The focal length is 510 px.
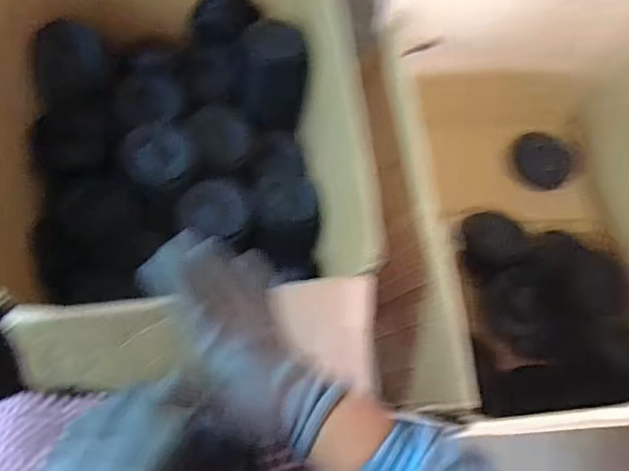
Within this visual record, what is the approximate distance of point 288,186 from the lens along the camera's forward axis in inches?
34.50

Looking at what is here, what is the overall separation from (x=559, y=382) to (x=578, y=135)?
1.516 ft

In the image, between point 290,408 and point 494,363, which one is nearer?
point 290,408

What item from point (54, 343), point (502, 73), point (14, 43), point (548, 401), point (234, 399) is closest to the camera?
point (234, 399)

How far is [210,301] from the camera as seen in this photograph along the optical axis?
0.35 metres

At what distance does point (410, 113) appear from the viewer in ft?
2.42

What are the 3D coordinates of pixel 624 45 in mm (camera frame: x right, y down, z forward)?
(500, -311, 957)

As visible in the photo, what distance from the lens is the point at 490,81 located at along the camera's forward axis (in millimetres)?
1113

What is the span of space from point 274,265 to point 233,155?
0.770 ft

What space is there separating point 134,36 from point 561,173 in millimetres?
857

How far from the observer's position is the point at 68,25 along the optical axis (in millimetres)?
812

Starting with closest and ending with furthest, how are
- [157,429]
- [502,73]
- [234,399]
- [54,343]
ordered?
[157,429], [234,399], [54,343], [502,73]

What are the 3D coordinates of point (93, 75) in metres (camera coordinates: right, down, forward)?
(-0.396, -0.286, 0.872)

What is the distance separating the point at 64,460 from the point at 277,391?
5.49 inches

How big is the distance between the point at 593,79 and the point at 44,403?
1033 millimetres

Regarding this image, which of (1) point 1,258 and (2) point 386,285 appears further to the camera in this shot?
(2) point 386,285

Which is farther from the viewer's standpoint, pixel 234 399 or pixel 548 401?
pixel 548 401

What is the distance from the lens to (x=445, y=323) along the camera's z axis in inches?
24.99

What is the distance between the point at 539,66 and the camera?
3.472 ft

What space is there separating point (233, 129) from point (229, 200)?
8.23 inches

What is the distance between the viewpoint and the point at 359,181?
66.9 centimetres

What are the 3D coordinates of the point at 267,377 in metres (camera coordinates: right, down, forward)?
(-0.033, 0.097, 0.341)

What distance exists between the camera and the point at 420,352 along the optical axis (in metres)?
0.68
